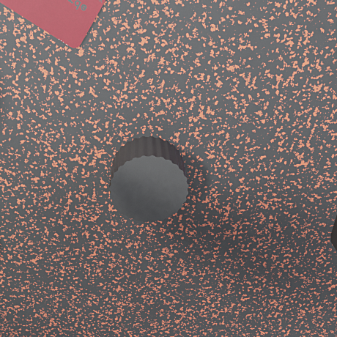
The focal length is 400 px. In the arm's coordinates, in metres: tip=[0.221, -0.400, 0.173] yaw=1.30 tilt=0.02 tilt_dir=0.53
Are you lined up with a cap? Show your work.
Cap: pixel (148, 179)
Where the gripper would land: (140, 106)
Gap right in the image ≈ 0.005 m
Gap up in the image ≈ -0.028 m
Image right, in the arm's axes = (cos(yaw), sin(yaw)) = (cos(1.30), sin(1.30)) = (0.267, 0.964)
Image up, in the arm's axes = (-sin(yaw), cos(yaw)) = (-0.964, 0.267)
Move = gap right × image right + gap up × image up = 0.005 × (0.267, 0.964) + (-0.028) × (-0.964, 0.267) = (0.028, -0.003) m
Goal = tip + move = (0.221, -0.400) + (0.028, -0.003) = (0.249, -0.403) m
Length of the move = √(0.028² + (-0.003)²) = 0.028 m
Lined up (within 0.02 m)? 0.028 ≥ 0.02, so no
